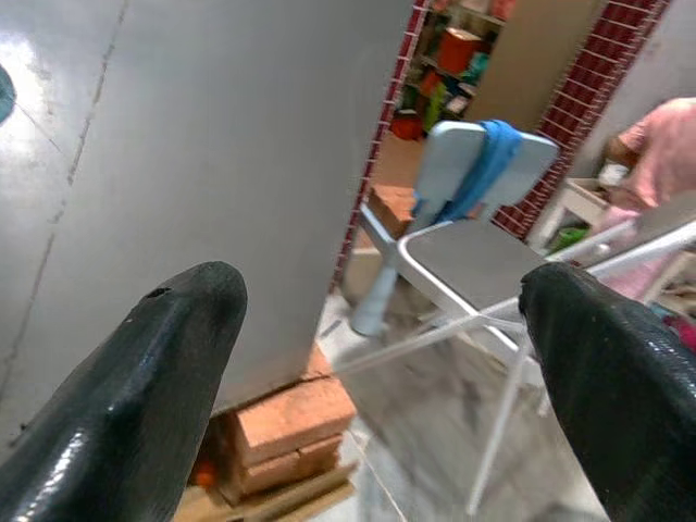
distance from camera to the surface at (122, 123) = 14 inches
real distance the surface at (497, 196) to the surface at (339, 427) = 26 inches
viewer distance to the surface at (339, 427) = 32 inches
depth at the surface at (488, 216) = 45 inches
farther of the surface at (73, 126) and the surface at (497, 196) = The surface at (497, 196)
